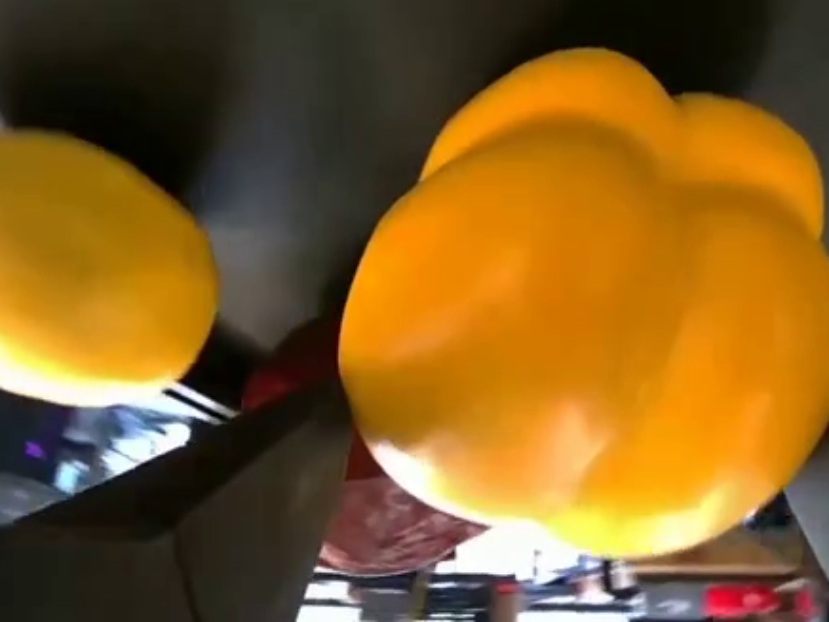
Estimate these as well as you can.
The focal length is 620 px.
**Question:** To approach the yellow bell pepper at <596, 335>, should a gripper at the image's centre head left or right in the picture?
**Answer:** right

**Question:** If the photo were rotated 180 degrees, which side of the yellow fruit at <54, 276> would the yellow bell pepper at <596, 335> be on, right or left?
**Answer:** left

